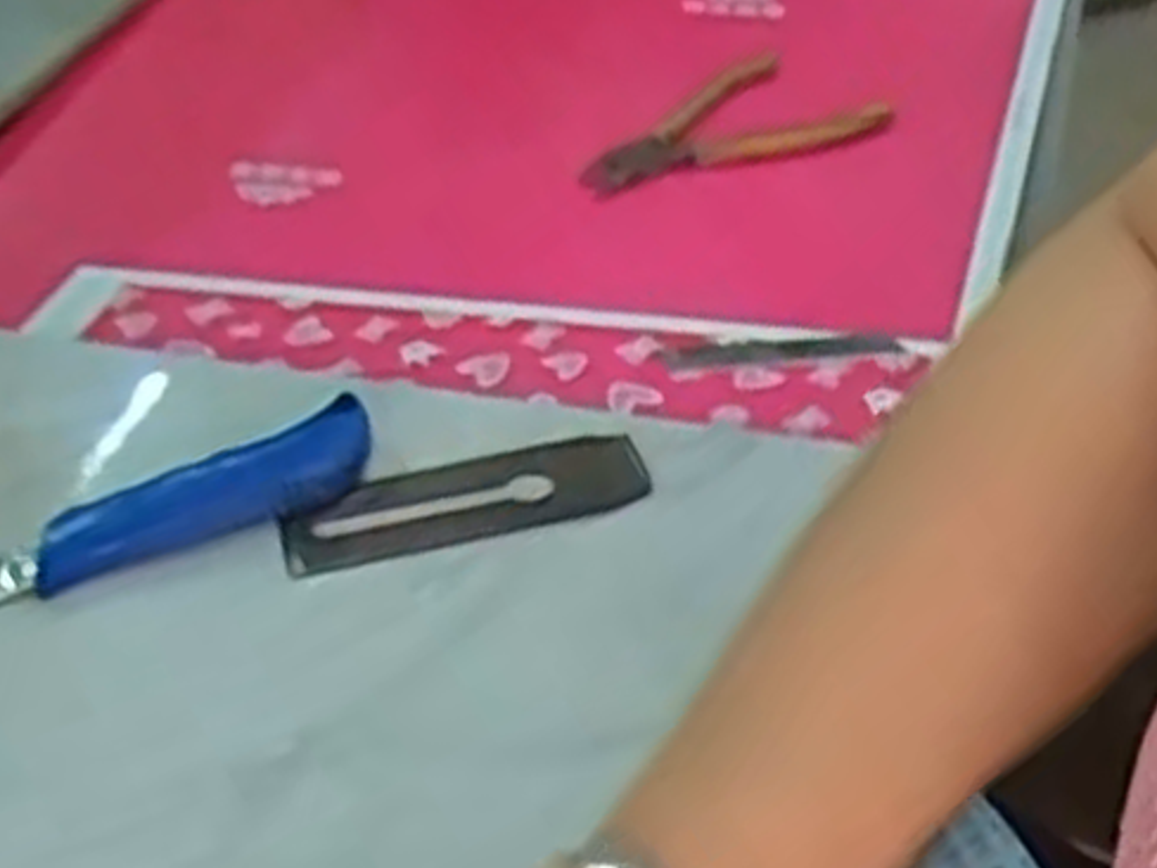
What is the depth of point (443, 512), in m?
0.61
